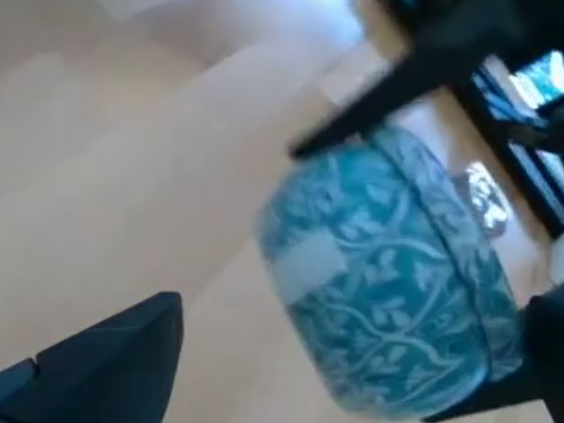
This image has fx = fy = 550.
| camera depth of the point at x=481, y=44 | 117mm |
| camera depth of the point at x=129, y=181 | 276mm |
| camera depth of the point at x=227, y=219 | 308mm |
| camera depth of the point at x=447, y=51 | 117mm |
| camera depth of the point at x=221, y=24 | 365mm |
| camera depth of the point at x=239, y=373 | 275mm |
